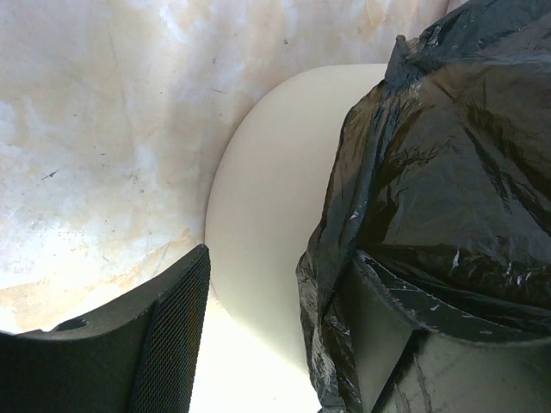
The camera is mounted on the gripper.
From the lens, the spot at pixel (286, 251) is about 0.176 m away.
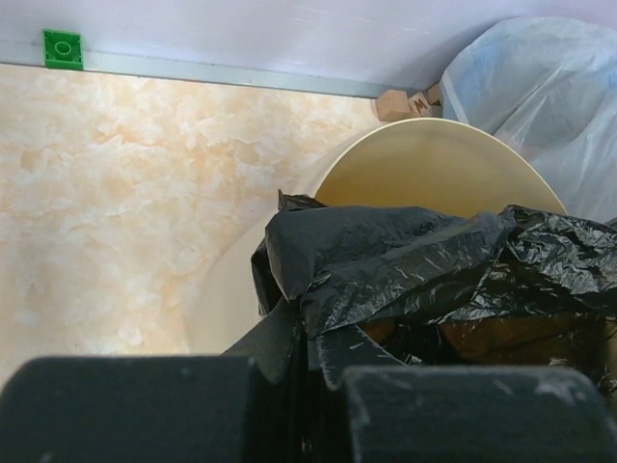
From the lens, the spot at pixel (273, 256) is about 0.116 m away.
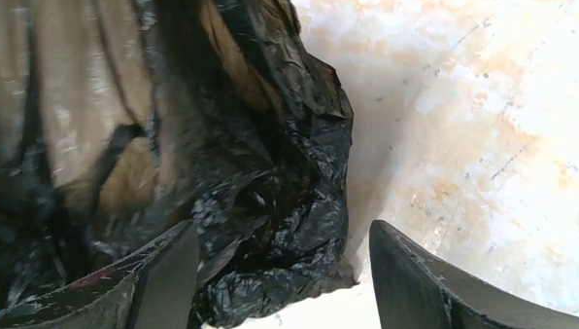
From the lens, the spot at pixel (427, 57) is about 0.263 m away.
